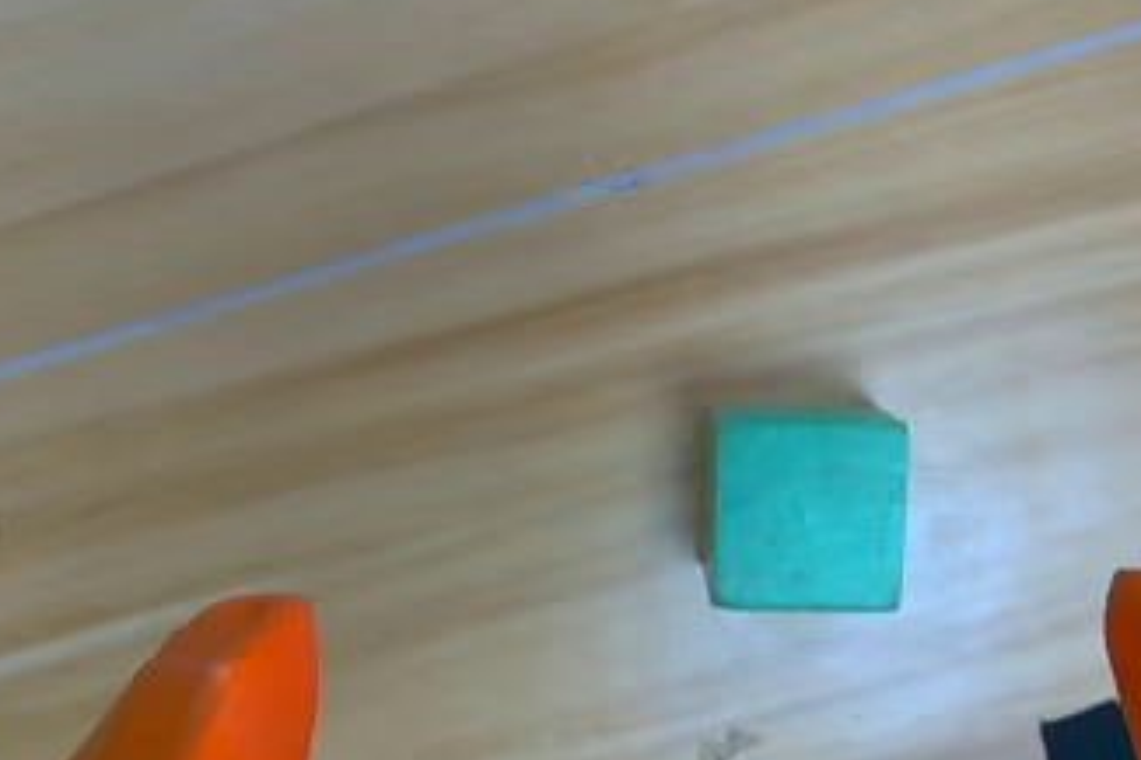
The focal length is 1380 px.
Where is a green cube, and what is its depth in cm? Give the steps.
Position in the image: (813, 478)
Edges: (805, 606), (811, 407)
Size in the image = √((811 - 805)² + (606 - 407)²) = 199 px
Real size ≈ 4.2 cm
Depth = focal length · real size / size in the image = 1380 · 4.2 / 199 = 29.1 cm
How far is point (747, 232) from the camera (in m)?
0.316
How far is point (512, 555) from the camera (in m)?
0.332
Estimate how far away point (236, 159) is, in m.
0.312
